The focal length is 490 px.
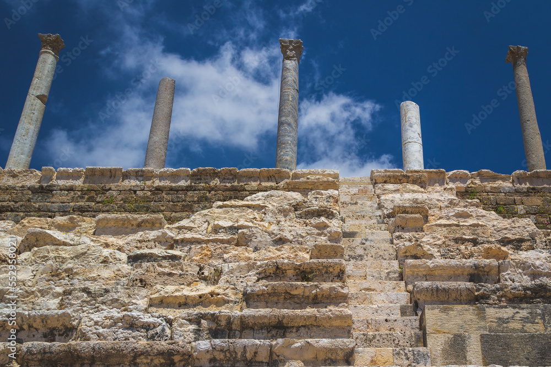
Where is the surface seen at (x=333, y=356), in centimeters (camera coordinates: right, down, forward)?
(54, 160, 456)

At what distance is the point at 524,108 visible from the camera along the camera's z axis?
16375mm

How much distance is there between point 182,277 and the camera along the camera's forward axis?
5.94m

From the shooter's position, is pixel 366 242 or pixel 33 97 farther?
pixel 33 97

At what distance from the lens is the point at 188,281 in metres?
5.91

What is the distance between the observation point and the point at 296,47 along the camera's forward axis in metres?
16.0

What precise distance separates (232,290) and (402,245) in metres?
2.28

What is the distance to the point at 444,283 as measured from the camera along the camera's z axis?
5289 mm

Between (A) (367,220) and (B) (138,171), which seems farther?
(B) (138,171)

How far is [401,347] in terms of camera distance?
4.79 meters

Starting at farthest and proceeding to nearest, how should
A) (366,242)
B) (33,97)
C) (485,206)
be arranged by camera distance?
(33,97) → (485,206) → (366,242)

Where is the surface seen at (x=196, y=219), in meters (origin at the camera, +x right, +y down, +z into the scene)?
(-1.17, 0.54, 7.27)

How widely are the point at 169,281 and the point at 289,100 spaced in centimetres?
983

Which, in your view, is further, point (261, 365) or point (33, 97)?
point (33, 97)

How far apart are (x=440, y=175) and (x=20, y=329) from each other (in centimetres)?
640

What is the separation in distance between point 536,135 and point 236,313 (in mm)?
14181

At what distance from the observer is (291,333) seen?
491cm

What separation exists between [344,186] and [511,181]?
280 cm

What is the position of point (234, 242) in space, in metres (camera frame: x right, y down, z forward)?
(-0.55, 0.80, 6.59)

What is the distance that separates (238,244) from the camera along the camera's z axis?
6.59 m

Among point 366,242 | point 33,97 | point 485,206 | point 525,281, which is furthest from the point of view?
point 33,97

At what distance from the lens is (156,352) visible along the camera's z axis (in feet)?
15.3

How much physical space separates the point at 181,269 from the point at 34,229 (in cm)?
224
